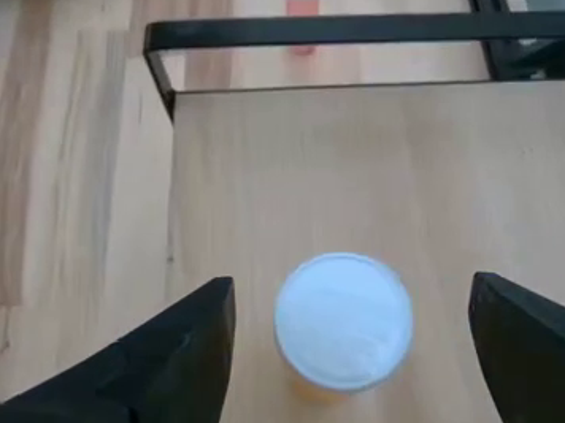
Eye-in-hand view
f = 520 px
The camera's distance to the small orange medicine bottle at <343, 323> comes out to 9 cm.
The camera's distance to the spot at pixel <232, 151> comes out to 18 cm.
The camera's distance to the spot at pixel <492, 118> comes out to 19 cm.
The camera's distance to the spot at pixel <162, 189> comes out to 34 cm.
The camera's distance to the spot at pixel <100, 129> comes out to 36 cm.
